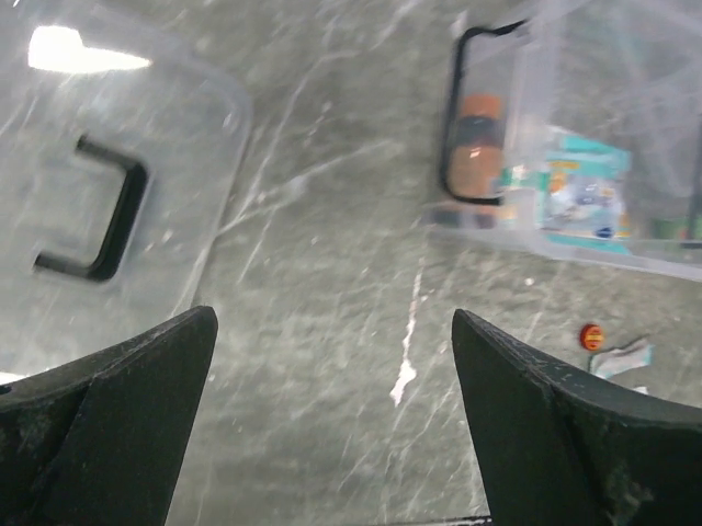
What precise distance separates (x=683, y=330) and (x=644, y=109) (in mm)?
252

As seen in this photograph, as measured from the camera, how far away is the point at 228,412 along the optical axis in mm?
304

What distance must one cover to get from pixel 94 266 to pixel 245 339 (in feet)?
0.350

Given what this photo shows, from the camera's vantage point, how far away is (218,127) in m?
0.286

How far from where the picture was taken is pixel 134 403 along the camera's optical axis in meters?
0.092

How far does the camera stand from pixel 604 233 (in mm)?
380

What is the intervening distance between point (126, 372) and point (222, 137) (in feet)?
0.753

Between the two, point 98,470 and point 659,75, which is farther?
point 659,75

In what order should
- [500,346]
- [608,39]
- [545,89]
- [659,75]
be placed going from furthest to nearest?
[659,75] > [608,39] > [545,89] > [500,346]

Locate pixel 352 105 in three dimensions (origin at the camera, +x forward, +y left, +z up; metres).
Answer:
(0.319, -0.002, 0.119)

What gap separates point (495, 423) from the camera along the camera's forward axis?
106 mm

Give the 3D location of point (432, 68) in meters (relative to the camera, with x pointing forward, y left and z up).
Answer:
(0.341, -0.066, 0.158)

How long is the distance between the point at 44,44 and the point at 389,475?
38.6 cm

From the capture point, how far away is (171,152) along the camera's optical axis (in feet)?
0.910

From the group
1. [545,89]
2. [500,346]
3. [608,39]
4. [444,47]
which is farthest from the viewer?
[608,39]

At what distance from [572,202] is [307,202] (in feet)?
0.727

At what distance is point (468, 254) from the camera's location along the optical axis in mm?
368

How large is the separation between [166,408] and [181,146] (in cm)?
21.6

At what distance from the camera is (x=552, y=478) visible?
0.078m

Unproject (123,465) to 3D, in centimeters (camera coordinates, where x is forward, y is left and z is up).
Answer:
(8.6, 4.6, -4.1)

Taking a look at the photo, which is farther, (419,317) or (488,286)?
(488,286)

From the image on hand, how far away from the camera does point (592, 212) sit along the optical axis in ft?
1.190

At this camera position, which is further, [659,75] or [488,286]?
[659,75]
